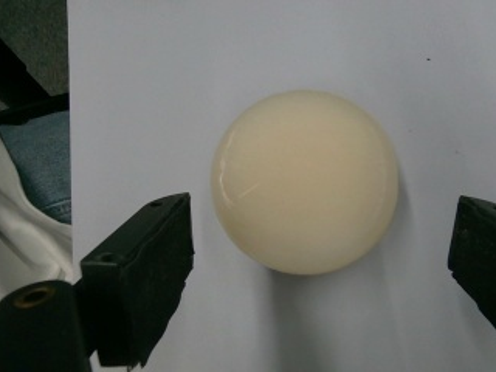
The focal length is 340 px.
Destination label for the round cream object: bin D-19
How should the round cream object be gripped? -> Gently, by opposite sides
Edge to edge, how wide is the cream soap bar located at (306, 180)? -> 62 mm
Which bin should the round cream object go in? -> It should go in bin D-19.
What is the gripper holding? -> Nothing; its jaws are open
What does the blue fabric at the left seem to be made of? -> It seems to be made of denim.
